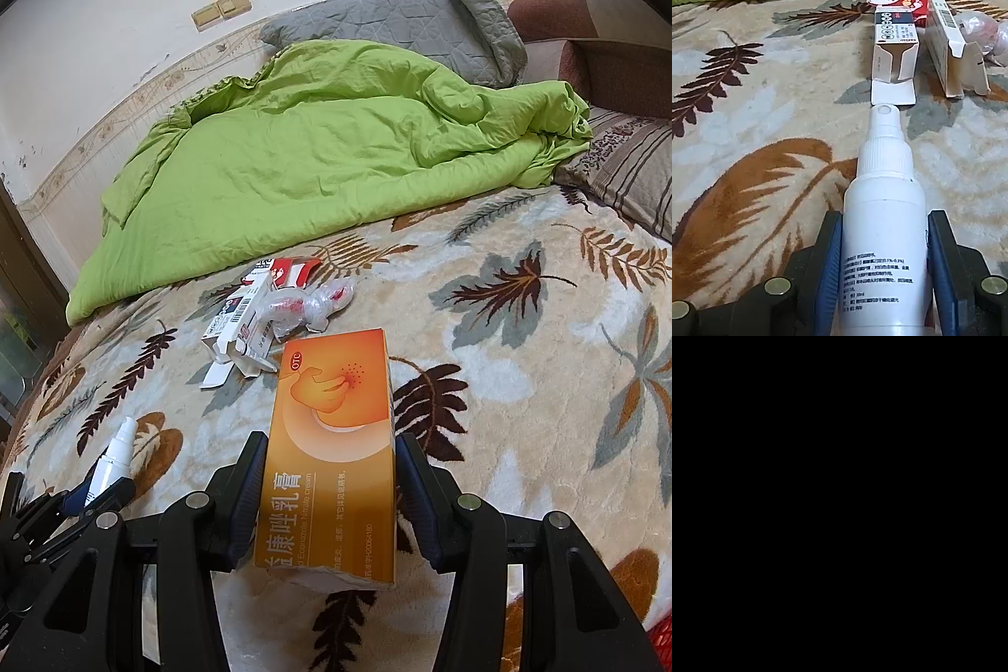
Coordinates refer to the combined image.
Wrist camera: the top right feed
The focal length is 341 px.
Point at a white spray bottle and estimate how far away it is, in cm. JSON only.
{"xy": [884, 252], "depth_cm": 9.6}
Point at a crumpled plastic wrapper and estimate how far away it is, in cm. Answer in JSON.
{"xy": [991, 33], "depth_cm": 28.2}
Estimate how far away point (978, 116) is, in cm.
24.3
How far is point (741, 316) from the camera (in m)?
0.065
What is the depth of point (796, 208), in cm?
17.5
